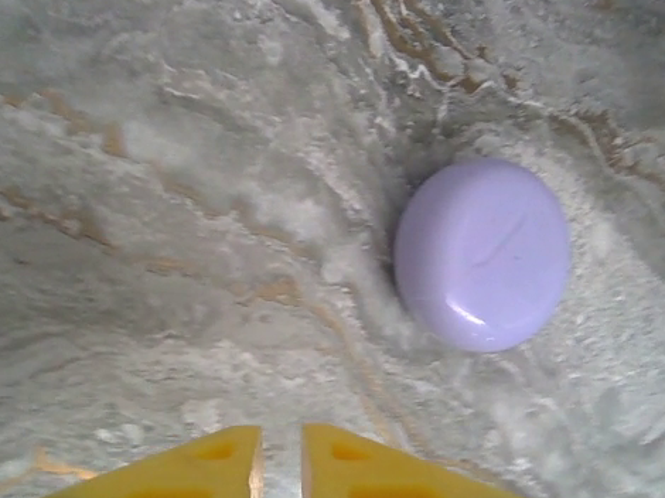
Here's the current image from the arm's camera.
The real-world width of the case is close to 5 centimetres.
